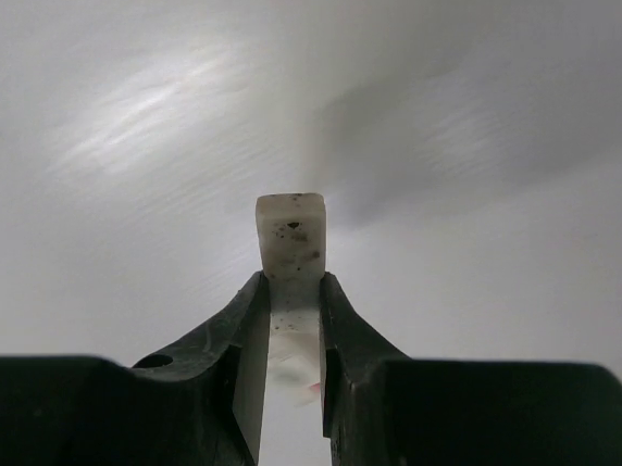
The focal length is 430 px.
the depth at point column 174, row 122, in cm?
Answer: 16.6
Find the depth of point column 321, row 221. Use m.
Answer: 0.125
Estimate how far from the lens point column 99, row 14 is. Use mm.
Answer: 145
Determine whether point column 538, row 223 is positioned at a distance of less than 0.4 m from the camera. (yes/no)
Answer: yes
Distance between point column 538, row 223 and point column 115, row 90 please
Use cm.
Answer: 18.4
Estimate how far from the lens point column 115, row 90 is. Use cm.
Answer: 15.9
